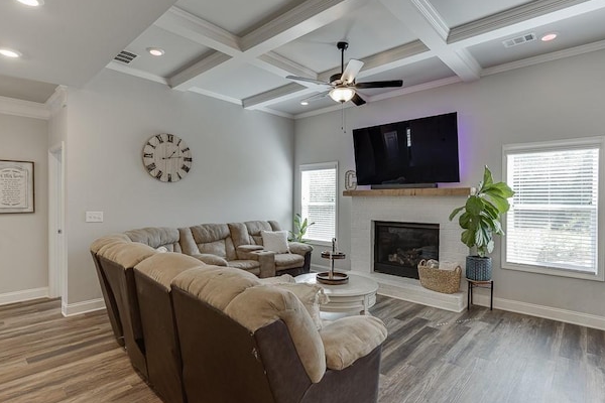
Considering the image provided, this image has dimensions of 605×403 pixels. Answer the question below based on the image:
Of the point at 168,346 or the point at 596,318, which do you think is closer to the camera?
the point at 168,346

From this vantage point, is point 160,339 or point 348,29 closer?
point 160,339

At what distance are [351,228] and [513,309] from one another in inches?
102

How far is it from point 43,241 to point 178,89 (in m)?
2.94

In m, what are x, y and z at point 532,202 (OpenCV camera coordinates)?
(2.90, 0.01, 4.10)

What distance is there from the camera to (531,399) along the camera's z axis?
91.8 inches

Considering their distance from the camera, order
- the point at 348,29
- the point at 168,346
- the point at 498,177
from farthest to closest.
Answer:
the point at 498,177, the point at 348,29, the point at 168,346

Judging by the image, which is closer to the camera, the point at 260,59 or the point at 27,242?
the point at 260,59

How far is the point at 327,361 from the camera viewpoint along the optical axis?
161cm

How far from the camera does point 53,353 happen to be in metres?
3.12

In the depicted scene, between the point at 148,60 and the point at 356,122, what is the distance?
3.36 metres

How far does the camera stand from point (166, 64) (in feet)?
14.5

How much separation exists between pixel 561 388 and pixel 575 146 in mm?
2702

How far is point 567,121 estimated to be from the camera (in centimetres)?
381

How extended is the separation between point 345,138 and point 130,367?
4.69 metres

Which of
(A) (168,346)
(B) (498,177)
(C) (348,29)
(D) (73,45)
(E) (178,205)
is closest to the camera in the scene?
(A) (168,346)

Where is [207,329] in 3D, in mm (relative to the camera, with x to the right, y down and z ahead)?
(-435, 590, 1529)

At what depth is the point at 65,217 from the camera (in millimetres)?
4081

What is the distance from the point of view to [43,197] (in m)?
4.87

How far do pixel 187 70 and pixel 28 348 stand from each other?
3.60 meters

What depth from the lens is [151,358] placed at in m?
2.33

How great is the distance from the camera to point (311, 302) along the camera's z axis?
1822mm

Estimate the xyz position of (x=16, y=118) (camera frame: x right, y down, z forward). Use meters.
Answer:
(-3.92, -1.14, 4.65)
